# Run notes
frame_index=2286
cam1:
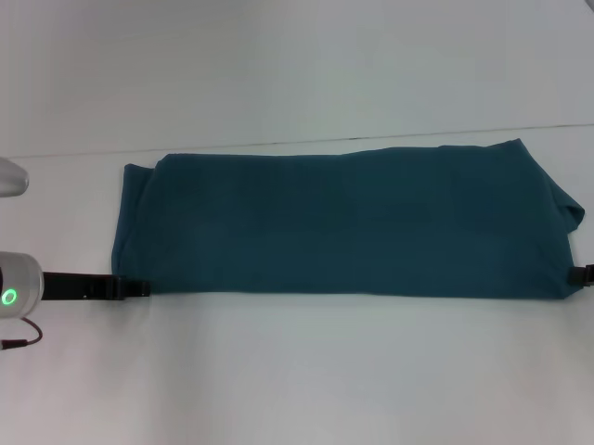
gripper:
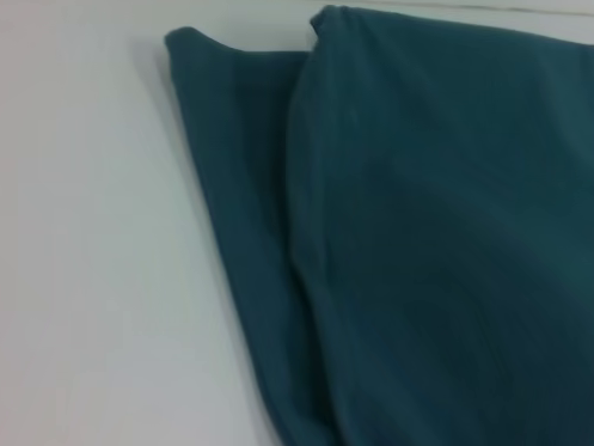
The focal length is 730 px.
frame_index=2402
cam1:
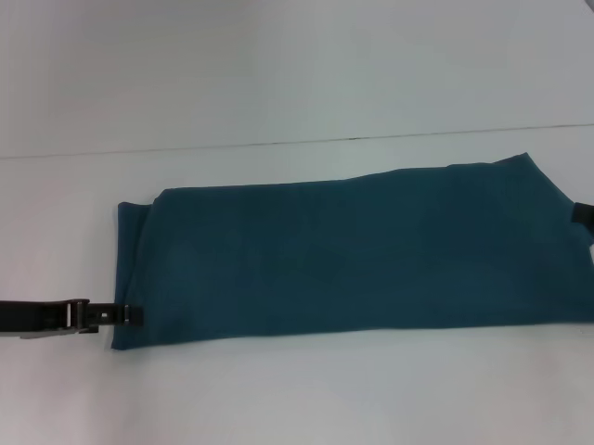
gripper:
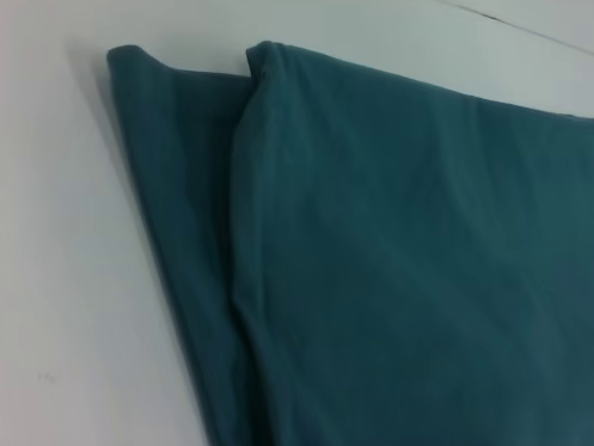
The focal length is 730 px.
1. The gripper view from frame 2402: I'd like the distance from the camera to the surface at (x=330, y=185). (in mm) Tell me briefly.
The depth is 295 millimetres.
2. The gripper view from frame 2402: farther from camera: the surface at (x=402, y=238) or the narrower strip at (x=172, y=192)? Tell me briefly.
The surface at (x=402, y=238) is farther.
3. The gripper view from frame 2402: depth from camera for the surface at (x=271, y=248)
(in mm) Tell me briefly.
I'd say 266 millimetres.
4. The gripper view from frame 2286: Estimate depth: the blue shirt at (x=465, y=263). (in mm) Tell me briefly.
That's 246 millimetres.
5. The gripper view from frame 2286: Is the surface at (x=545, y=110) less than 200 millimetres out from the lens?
nope
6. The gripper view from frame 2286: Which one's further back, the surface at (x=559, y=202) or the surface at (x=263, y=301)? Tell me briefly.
It's the surface at (x=559, y=202).
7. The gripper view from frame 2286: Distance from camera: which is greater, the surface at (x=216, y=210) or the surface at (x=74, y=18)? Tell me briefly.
That would be the surface at (x=74, y=18).
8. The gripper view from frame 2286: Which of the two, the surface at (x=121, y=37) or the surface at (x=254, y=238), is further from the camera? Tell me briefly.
The surface at (x=121, y=37) sits farther back.
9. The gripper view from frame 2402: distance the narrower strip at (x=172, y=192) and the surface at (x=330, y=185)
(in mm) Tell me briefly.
They're about 69 millimetres apart.
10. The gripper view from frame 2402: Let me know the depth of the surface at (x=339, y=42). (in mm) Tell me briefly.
Maybe 382 millimetres.
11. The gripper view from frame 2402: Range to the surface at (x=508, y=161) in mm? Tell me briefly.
It's about 398 millimetres away.
